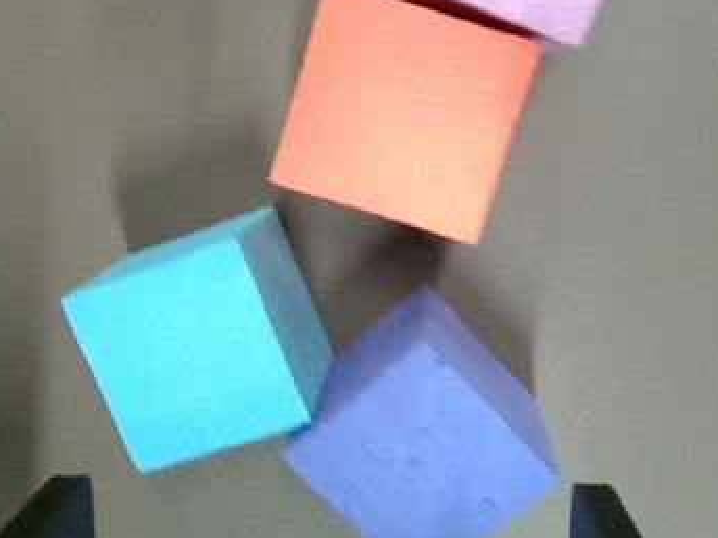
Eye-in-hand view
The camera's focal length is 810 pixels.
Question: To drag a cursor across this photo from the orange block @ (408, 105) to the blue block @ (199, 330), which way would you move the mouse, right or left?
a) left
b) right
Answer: a

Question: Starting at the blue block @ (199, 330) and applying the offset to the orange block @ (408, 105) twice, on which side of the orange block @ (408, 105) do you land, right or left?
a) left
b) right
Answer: b

